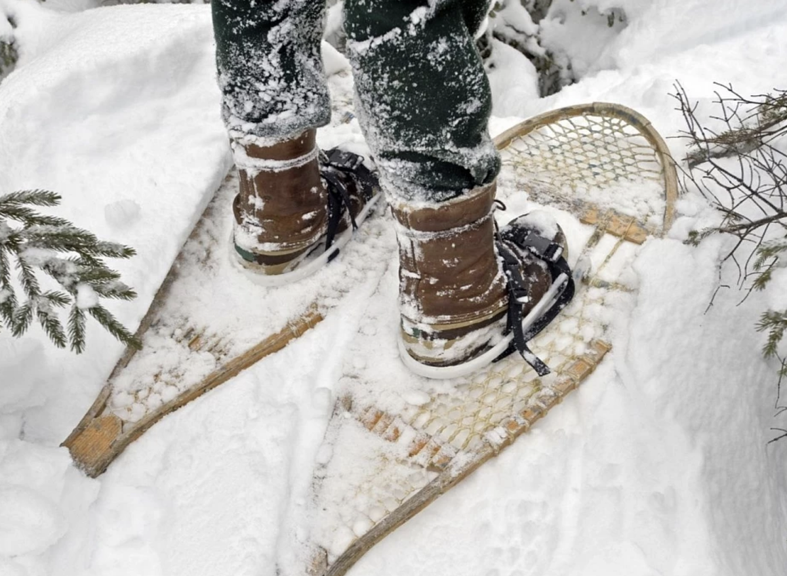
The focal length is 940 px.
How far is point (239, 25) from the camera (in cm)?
125.3
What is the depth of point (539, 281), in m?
1.38
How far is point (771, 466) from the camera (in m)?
1.25
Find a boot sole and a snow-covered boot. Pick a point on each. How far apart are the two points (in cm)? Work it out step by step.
Boot sole: pixel (486, 354), depth: about 133.0 cm
Snow-covered boot: pixel (473, 283), depth: about 127.2 cm
Gap in the image plane: about 10.3 cm
Depth gap = 133.0 - 127.2 = 5.8 cm
Straight-line distance = sqrt(gap in the image plane^2 + depth gap^2) = sqrt(10.3^2 + 5.8^2) = 11.8 cm
